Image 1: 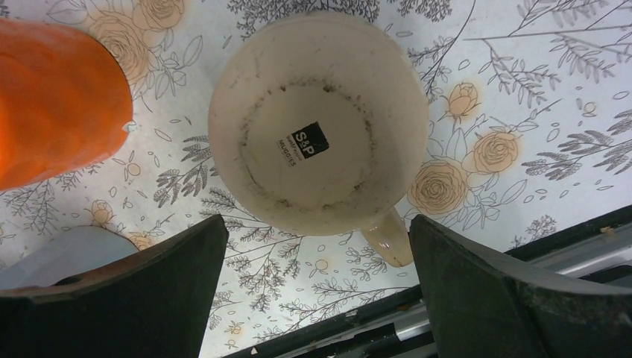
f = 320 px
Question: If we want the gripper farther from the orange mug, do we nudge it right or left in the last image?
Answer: right

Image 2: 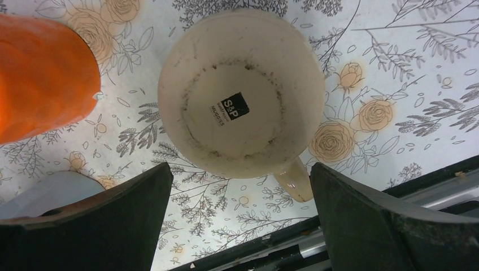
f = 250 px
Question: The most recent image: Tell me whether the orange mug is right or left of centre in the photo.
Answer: left

